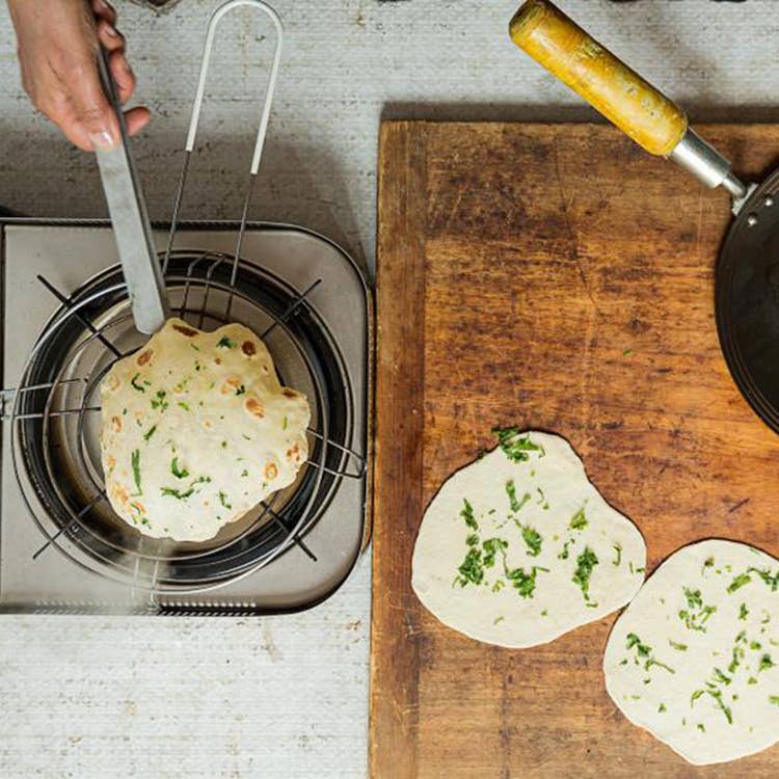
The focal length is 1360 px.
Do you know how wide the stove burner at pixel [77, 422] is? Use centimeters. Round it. approximately 24 centimeters
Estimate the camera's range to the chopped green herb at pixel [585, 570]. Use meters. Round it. approximately 0.94 meters
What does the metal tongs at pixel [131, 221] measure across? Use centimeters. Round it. approximately 2 centimeters
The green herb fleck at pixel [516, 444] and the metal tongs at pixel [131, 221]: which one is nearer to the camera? the metal tongs
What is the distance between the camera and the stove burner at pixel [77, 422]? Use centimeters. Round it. approximately 92 centimeters
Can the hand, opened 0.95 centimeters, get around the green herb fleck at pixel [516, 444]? no
